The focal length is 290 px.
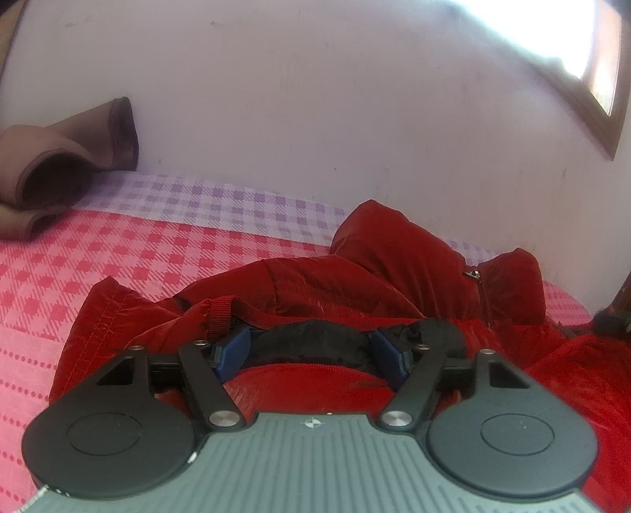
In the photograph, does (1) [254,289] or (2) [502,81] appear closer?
(1) [254,289]

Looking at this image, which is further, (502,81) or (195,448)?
(502,81)

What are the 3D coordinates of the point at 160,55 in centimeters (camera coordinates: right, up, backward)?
(-17.4, 23.3, -23.4)

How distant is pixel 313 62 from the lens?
0.264 metres

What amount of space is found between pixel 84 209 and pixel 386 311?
0.974 ft

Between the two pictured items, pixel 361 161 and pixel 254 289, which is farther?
pixel 361 161

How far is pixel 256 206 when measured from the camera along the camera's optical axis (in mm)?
327

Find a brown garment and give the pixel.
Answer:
(58, 169)

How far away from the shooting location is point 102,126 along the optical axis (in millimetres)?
241

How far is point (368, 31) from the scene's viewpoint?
0.247 meters

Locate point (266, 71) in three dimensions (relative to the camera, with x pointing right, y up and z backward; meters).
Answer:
(-0.052, 0.206, -0.264)

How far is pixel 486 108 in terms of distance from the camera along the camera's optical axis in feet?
0.978

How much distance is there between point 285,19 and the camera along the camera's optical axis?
0.234 metres

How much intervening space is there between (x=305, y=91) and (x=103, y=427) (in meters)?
0.325

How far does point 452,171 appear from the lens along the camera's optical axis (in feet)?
1.115

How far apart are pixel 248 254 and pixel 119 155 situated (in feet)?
0.691

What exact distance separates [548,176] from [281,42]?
17.47 inches

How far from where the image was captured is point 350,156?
0.320 m

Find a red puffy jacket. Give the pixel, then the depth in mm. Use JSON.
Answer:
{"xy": [355, 277], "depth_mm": 174}
